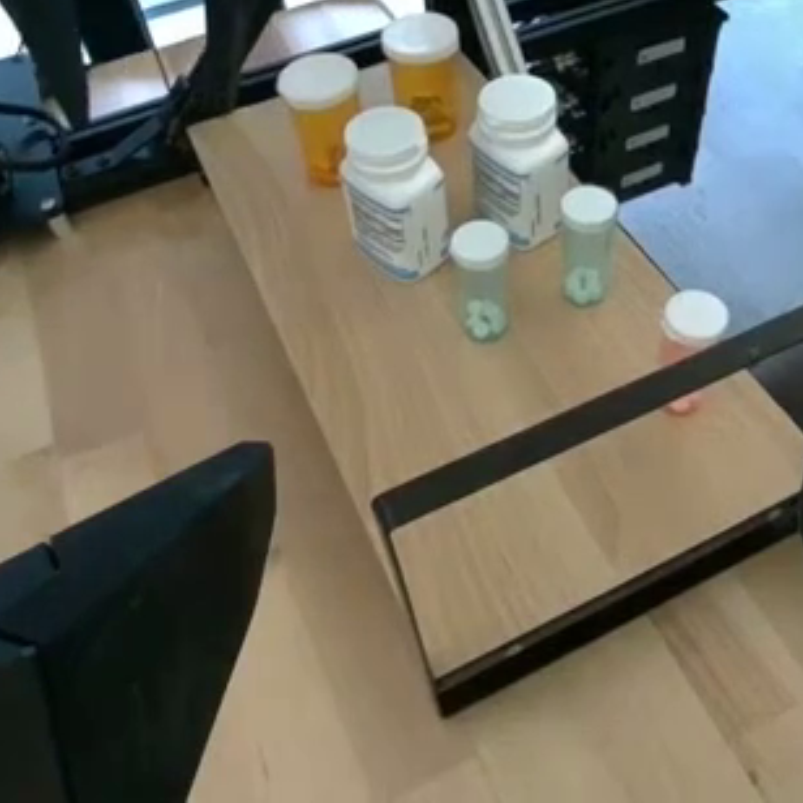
Prompt: The white-capped medicine bottle at column 389, row 173, length end to end (mm)? No need to be exact.
Response: 89

Prompt: distance camera the pink bottle at column 697, row 316
Report lengths in mm. No need to be exact.
Response: 351

